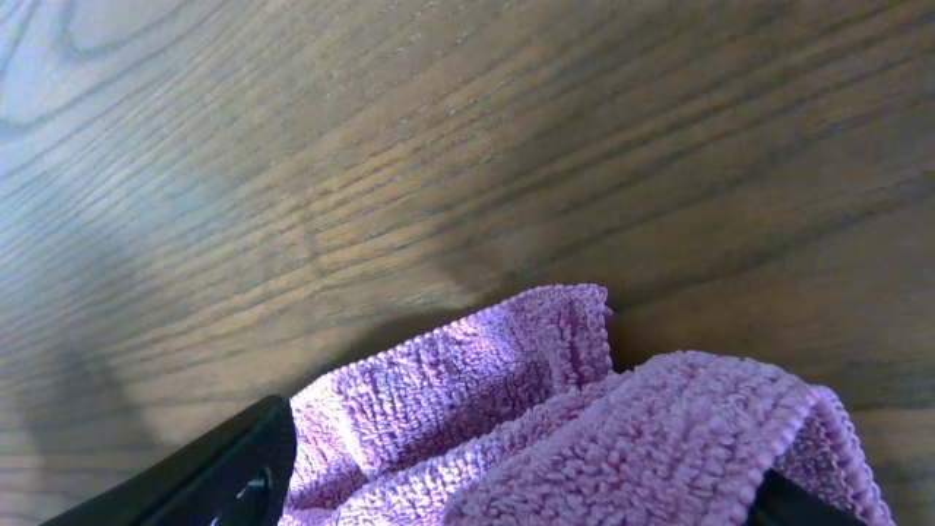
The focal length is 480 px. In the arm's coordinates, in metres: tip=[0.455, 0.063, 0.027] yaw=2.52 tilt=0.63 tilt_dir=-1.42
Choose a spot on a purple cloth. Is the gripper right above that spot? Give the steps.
Purple cloth: at (482, 428)
Spot straight below the gripper: (514, 399)
Gap right in the picture ≈ -0.009 m
Gap up in the picture ≈ -0.009 m
Picture right, in the arm's axes = (cos(yaw), sin(yaw)) = (cos(2.52), sin(2.52)) = (-0.813, 0.582)
Picture up, in the arm's axes = (-sin(yaw), cos(yaw)) = (-0.582, -0.813)
Move = gap right * picture right + gap up * picture up = -0.009 * (-0.813, 0.582) + (-0.009) * (-0.582, -0.813) = (0.013, 0.002) m
Target = tip + move = (0.455, 0.063) + (0.013, 0.002) = (0.468, 0.065) m
Distance to move = sqrt(0.013^2 + 0.002^2) = 0.013 m
Lined up (within 0.02 m)? 0.013 < 0.02, so yes
